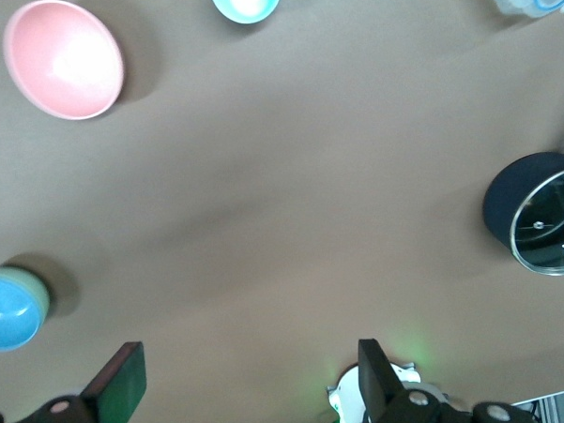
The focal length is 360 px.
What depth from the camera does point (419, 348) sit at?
2.292 feet

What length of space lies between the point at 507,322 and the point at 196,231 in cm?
59.2

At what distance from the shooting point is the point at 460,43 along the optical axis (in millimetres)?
481

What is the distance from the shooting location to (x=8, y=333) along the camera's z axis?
60.6 cm

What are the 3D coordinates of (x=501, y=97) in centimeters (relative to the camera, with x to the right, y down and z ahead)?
(30.8, -16.1, 50.9)

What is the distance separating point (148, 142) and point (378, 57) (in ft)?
1.133

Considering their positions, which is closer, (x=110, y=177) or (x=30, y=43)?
(x=30, y=43)

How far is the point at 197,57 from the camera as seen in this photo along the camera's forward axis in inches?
19.13

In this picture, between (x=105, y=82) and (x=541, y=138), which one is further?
(x=541, y=138)

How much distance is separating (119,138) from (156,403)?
0.565 metres

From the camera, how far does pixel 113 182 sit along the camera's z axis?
55.6 centimetres

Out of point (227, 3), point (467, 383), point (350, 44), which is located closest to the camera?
point (227, 3)

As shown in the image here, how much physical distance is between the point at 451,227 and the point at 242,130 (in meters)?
0.369

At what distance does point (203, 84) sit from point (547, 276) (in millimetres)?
656

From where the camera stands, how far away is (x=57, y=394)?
2.440 feet

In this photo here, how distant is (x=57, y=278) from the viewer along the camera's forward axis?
2.053 feet

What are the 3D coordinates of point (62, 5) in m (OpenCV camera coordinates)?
(-0.259, -0.244, 0.422)

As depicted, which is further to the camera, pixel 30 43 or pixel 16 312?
pixel 16 312

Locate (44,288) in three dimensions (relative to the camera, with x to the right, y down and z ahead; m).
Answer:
(-0.408, 0.132, 0.613)

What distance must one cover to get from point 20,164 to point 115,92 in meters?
0.214

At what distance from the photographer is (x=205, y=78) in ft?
1.630

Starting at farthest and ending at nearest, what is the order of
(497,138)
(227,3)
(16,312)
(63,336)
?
(63,336) → (16,312) → (497,138) → (227,3)

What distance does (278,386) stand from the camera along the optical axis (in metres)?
0.739
